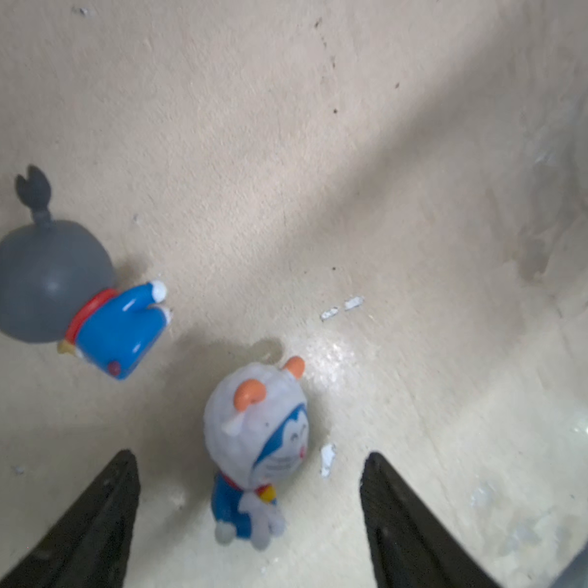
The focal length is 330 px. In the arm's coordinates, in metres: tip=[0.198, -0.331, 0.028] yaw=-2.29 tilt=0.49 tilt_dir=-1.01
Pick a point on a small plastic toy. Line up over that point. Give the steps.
Small plastic toy: at (254, 411)
Going straight down, the gripper lands at: (254, 474)
Error right in the image: about -0.002 m
Error up in the image: about 0.021 m
Image right, in the arm's axes = (cos(yaw), sin(yaw)) = (cos(-2.29), sin(-2.29)) = (-0.659, -0.752)
Image up, in the arm's axes = (-sin(yaw), cos(yaw)) = (0.752, -0.659)
Move = error right * image right + error up * image up = -0.002 * (-0.659, -0.752) + 0.021 * (0.752, -0.659) = (0.017, -0.012) m
Goal = tip + move = (0.198, -0.331) + (0.017, -0.012) = (0.215, -0.343) m
Distance to move = sqrt(0.017^2 + (-0.012)^2) = 0.021 m
Lined up to begin with (within 0.02 m)? 0.021 >= 0.02, so no
